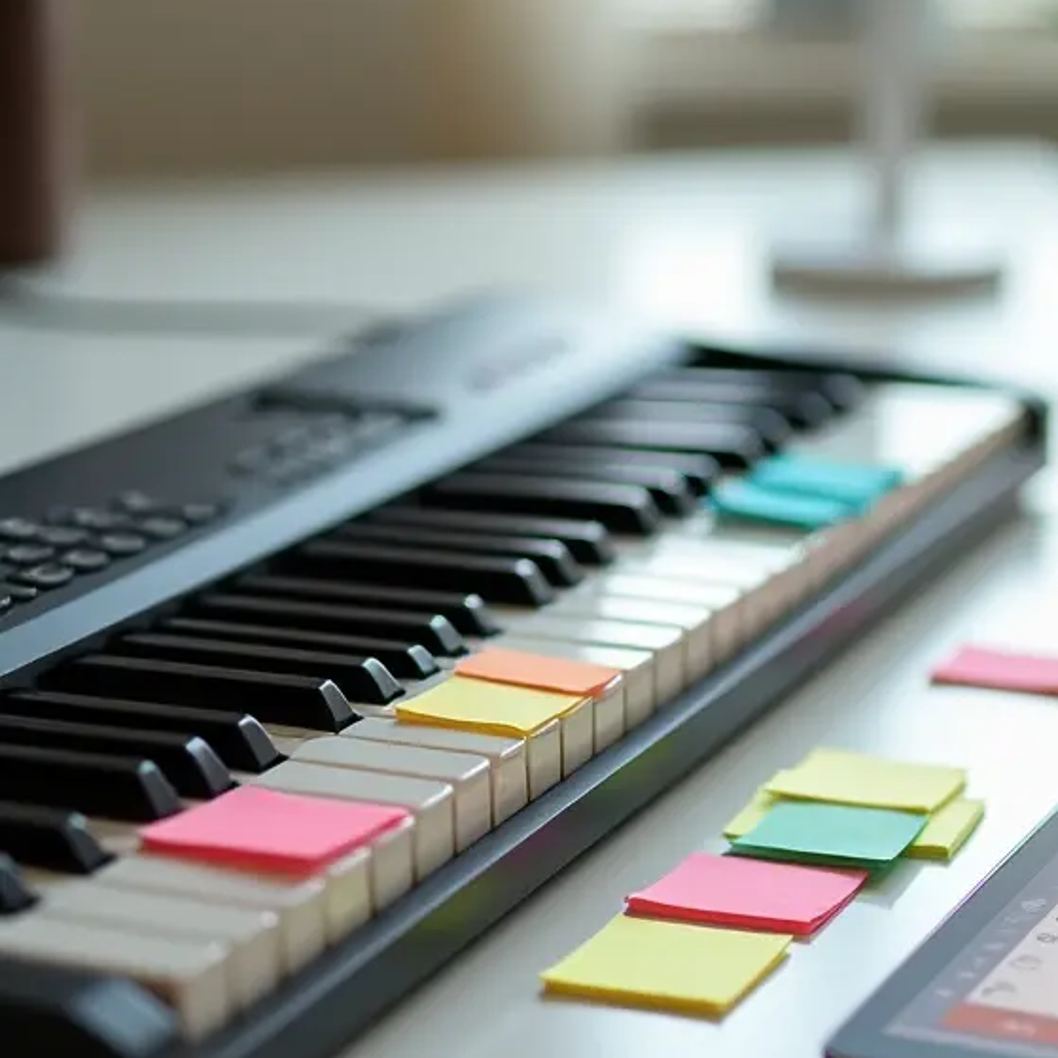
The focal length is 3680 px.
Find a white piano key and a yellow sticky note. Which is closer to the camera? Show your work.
White piano key: at (188, 926), depth ≈ 77.8 cm
Yellow sticky note: at (667, 964), depth ≈ 86.4 cm
Compare the depths: 77.8 < 86.4
Closer: white piano key
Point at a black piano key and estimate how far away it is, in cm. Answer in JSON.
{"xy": [211, 689], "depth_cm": 91.8}
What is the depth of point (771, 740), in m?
1.033
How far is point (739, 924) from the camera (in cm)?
88.9
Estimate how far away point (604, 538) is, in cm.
108.8
